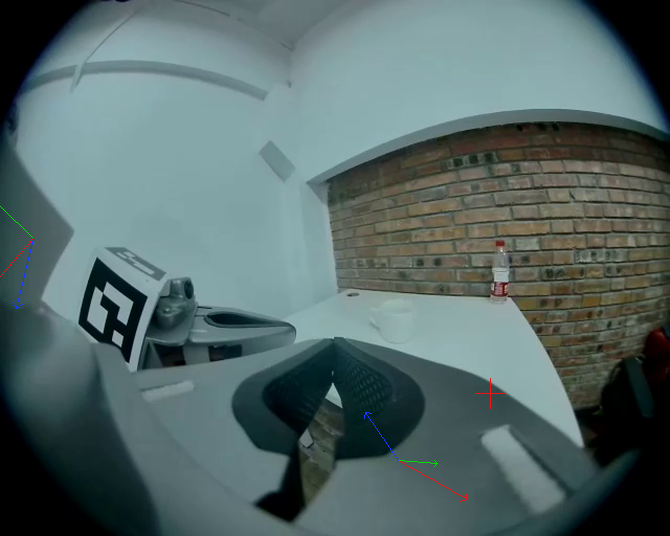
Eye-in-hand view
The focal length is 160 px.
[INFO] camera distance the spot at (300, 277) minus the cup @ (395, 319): 52.2 cm
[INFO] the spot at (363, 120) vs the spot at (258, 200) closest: the spot at (363, 120)
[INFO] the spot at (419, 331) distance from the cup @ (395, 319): 12.2 cm
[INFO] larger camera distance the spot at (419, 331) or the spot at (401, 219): the spot at (401, 219)
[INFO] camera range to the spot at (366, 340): 41.3 cm
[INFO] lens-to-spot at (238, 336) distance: 11.0 cm
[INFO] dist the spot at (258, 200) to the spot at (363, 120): 64.3 cm
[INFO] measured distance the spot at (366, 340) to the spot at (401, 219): 54.9 cm
